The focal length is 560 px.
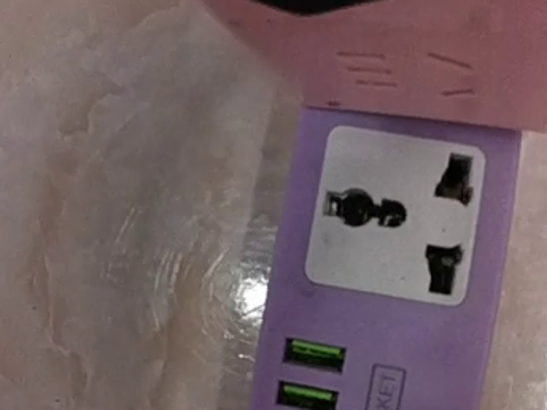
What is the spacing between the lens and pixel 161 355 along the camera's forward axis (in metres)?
0.15

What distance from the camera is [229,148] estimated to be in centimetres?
15.5

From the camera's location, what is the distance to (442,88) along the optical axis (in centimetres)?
9.2

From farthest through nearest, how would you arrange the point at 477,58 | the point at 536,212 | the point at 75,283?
the point at 75,283 → the point at 536,212 → the point at 477,58

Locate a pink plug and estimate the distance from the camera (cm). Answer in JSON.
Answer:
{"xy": [457, 40], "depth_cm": 7.4}

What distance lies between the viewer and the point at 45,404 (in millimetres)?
157

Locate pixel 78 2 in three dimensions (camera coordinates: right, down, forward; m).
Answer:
(-0.066, -0.068, 0.173)

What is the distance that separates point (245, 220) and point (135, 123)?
4.5cm

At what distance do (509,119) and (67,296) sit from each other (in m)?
0.13

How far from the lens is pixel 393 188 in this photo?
0.375 feet

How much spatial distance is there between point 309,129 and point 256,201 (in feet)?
0.12

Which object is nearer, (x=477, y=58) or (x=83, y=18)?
(x=477, y=58)

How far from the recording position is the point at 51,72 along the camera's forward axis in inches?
6.73

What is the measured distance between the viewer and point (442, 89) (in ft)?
0.31

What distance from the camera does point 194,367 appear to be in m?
0.15

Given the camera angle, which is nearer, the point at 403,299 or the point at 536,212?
the point at 403,299

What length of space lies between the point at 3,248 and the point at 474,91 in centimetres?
14.6

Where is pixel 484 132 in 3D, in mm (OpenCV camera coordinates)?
(44, -16, 112)
